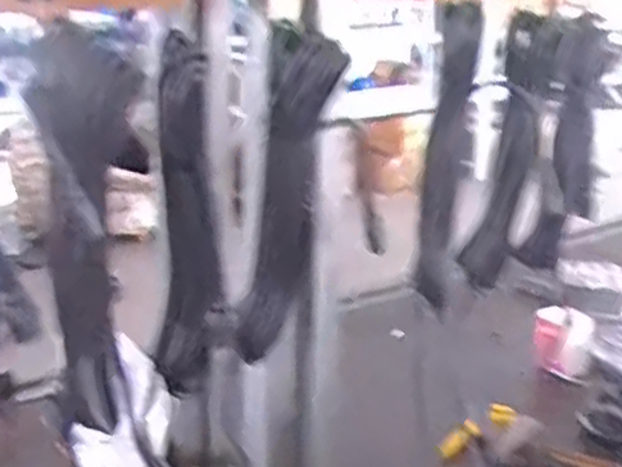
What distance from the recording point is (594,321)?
4.862 feet

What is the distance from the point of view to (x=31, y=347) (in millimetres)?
1336

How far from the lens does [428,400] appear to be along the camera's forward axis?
1.043 meters

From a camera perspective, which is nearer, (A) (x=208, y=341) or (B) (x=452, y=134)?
(A) (x=208, y=341)

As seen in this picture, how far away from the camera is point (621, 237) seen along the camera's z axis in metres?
2.037

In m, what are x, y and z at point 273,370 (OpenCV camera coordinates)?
(-0.041, 0.151, 0.927)

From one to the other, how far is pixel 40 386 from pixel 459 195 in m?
0.827

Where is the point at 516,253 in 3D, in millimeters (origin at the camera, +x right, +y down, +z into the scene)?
(263, 26, 1079)

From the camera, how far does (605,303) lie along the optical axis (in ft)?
5.599

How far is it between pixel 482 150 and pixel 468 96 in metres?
0.072

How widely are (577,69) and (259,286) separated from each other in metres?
0.458

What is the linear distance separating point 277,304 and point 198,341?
0.377 feet

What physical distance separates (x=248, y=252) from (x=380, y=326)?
0.181 m

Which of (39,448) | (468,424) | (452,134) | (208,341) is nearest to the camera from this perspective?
(208,341)

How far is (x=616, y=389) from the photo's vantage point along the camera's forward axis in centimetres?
132.6

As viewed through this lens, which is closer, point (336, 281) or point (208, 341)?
point (208, 341)

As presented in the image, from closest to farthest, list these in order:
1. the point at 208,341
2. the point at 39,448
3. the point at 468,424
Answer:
the point at 208,341
the point at 39,448
the point at 468,424

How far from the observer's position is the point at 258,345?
0.899m

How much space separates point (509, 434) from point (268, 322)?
47.8 cm

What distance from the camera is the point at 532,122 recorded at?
0.979 m

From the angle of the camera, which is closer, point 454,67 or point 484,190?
point 454,67

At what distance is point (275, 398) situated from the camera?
37.50 inches

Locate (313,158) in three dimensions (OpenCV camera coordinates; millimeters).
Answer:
(3, -75, 839)
